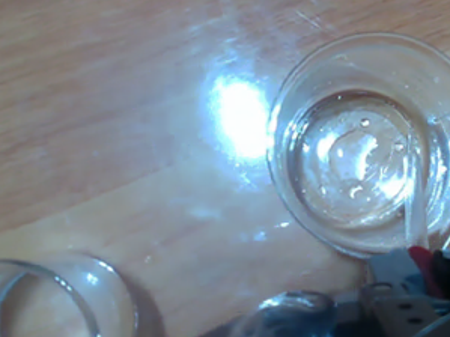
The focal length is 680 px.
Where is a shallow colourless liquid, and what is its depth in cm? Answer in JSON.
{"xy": [366, 149], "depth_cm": 33.7}
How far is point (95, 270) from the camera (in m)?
0.329
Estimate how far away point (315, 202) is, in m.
0.333
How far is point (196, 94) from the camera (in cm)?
34.2
